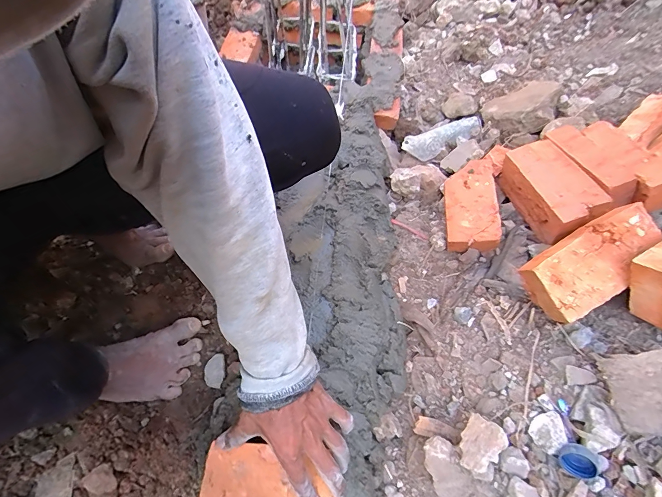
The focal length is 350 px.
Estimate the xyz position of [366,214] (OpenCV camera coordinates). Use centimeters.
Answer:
(6.1, -5.8, 59.3)

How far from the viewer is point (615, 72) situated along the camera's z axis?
74.9 cm

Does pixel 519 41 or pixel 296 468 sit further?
pixel 519 41

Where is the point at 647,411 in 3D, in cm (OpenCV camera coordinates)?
(30.8, 15.8, 34.0)

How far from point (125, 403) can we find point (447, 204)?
57.2cm

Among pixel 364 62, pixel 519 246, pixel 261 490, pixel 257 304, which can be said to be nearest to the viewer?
pixel 257 304

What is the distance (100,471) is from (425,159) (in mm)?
725

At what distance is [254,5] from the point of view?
88.2cm

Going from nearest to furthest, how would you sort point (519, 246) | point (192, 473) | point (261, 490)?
point (261, 490)
point (192, 473)
point (519, 246)

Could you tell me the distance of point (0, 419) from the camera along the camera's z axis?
0.23 meters

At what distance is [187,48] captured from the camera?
220mm

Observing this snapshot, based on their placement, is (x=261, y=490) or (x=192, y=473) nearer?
(x=261, y=490)

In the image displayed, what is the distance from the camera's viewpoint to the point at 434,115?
771 millimetres

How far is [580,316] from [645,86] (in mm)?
663

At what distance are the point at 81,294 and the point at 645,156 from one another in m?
0.87

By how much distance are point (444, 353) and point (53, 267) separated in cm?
61.8

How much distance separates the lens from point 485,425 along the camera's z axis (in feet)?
1.27

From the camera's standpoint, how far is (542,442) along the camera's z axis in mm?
366

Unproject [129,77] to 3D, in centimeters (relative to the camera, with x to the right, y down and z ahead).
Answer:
(-11.9, -10.1, 20.6)

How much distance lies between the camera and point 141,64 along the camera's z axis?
20.1 centimetres

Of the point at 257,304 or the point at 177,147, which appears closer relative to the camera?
the point at 177,147

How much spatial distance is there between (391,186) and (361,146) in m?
0.10

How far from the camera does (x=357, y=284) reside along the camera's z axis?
527 millimetres
